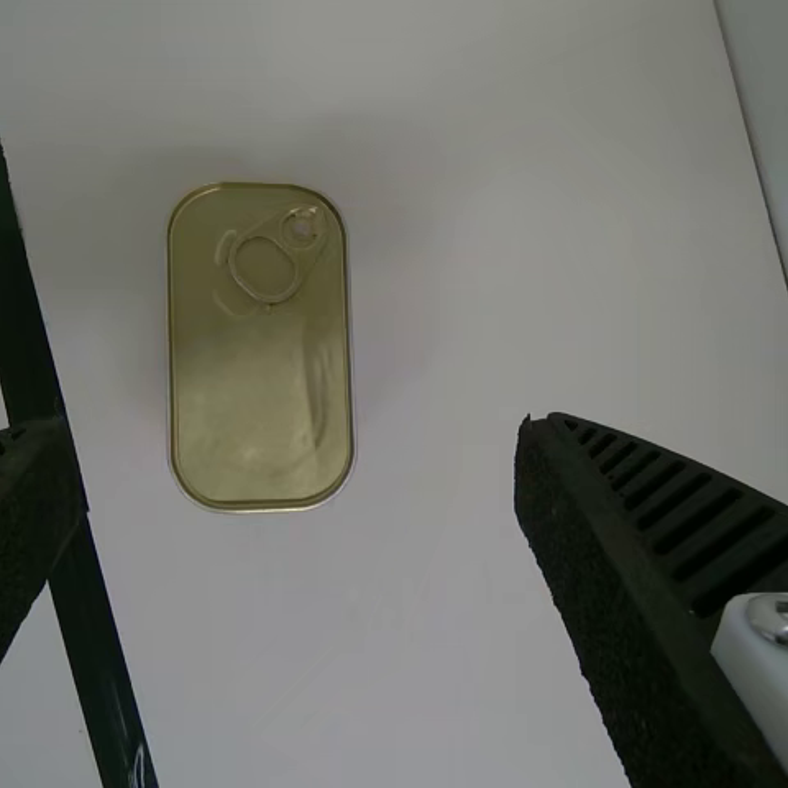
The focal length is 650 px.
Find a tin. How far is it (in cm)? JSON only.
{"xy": [260, 378], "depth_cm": 19.8}
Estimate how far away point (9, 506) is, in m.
0.09
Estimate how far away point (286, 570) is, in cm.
24.1
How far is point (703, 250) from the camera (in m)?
0.27
